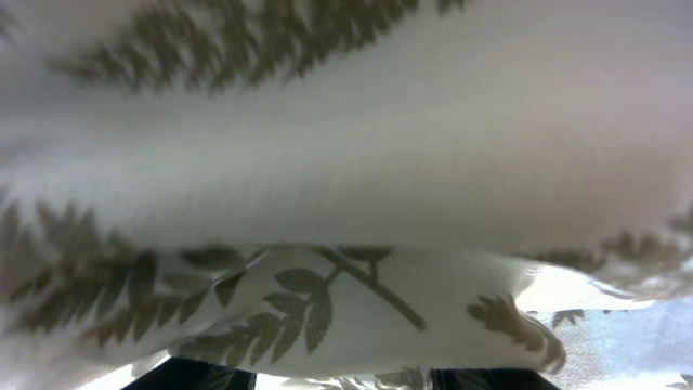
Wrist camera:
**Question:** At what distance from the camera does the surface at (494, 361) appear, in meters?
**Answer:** 0.061 m

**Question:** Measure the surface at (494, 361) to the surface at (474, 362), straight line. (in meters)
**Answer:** 0.004 m

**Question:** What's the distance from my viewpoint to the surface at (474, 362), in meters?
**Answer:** 0.064 m

